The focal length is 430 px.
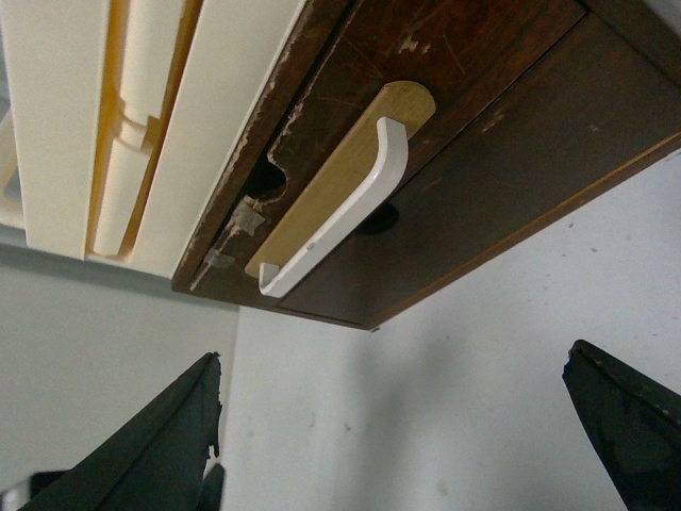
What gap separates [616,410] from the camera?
83 mm

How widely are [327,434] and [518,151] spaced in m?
0.391

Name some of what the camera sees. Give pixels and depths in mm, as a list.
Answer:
- handle (351,214): 220 mm

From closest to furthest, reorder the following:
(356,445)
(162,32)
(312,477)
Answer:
1. (162,32)
2. (356,445)
3. (312,477)

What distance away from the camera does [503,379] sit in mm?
300

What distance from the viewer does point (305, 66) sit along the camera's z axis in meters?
0.184

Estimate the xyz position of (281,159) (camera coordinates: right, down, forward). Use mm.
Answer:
(-33, -56, 233)

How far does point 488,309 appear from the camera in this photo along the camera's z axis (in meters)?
0.330

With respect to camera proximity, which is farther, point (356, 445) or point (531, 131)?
point (356, 445)

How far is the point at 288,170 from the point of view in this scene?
0.241m

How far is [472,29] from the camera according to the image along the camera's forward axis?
0.170 metres

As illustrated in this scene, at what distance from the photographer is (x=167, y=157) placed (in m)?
0.237

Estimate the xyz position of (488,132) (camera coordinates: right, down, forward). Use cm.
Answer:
(7.7, -6.6, 21.9)

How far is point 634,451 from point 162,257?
12.83 inches

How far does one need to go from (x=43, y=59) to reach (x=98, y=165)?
0.074m

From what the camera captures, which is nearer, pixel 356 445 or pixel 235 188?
pixel 235 188

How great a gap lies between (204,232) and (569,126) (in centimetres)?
23.3

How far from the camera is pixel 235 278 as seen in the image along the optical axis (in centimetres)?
35.4
